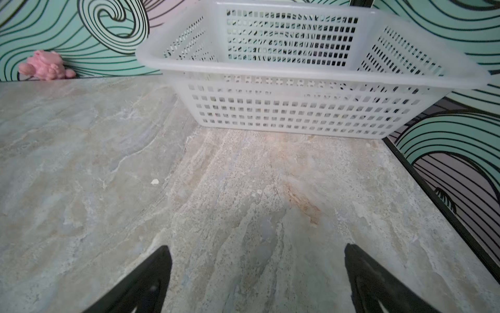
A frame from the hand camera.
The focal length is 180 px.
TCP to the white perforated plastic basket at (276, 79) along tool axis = 0.13 m
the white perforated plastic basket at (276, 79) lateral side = right
